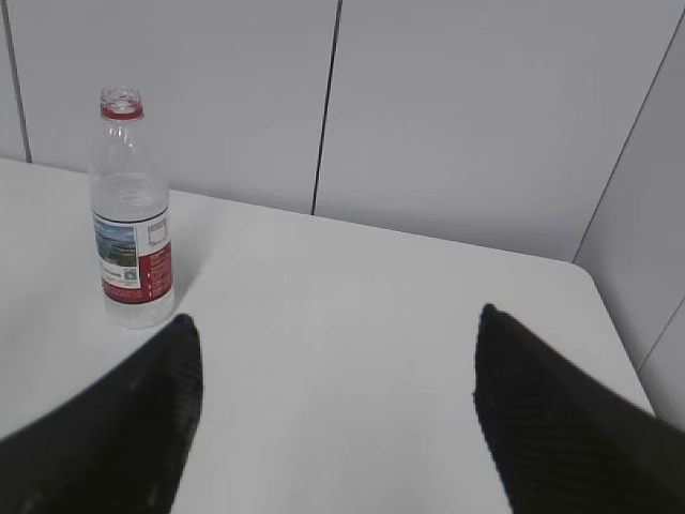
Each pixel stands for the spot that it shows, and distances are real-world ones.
* **the spot at 462,57 / the spot at 124,189 distance:** 410 mm
* **nearer the camera, the spot at 462,57 or the spot at 457,483:** the spot at 457,483
* **the spot at 320,305 distance from lens:** 574 mm
* **range to the spot at 94,479:** 70 mm
* **the spot at 457,483 to the spot at 211,238 straight line:** 397 mm
* **the spot at 211,238 depth:** 652 mm
* **range to the spot at 124,189:** 438 mm
